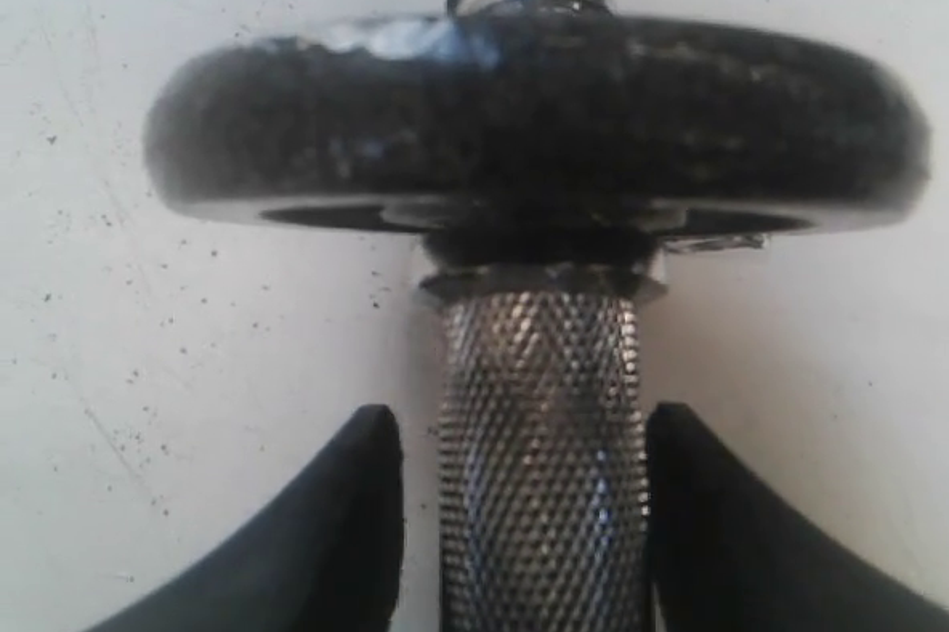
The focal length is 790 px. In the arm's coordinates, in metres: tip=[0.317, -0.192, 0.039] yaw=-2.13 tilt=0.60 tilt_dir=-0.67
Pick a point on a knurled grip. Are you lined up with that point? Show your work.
Knurled grip: at (544, 448)
Going straight down, the gripper lands at: (521, 462)
Offset right in the image ≈ -0.001 m
Offset up in the image ≈ 0.002 m
Image right, in the arm's axes = (cos(yaw), sin(yaw)) = (cos(-2.13), sin(-2.13)) = (-0.531, -0.848)
Image up, in the arm's axes = (-sin(yaw), cos(yaw)) = (0.848, -0.531)
Move = offset right × image right + offset up × image up = -0.001 × (-0.531, -0.848) + 0.002 × (0.848, -0.531) = (0.002, 0.000) m
Target = tip + move = (0.317, -0.192) + (0.002, 0.000) = (0.319, -0.192) m
Distance to move = √(0.002² + 0.000²) = 0.002 m
Lined up (within 0.02 m)? 0.002 < 0.02, so yes
